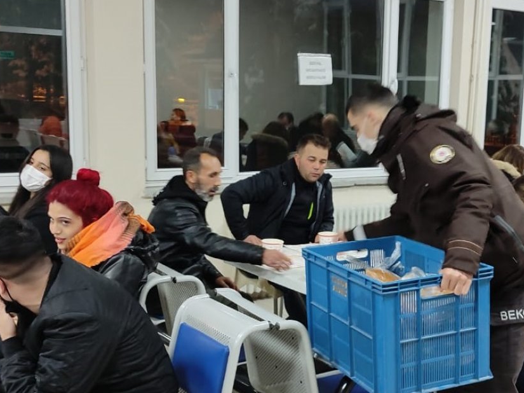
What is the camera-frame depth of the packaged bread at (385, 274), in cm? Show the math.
Edges: (365, 269), (399, 279)
True size across the line of sight ≈ 10.6 cm
Size in pixels = √((399 - 365)² + (279 - 269)²) = 35 px
Focal length ≈ 630 px
Depth = focal length × true size / size in pixels = 630 × 10.6 / 35 = 190.8 cm
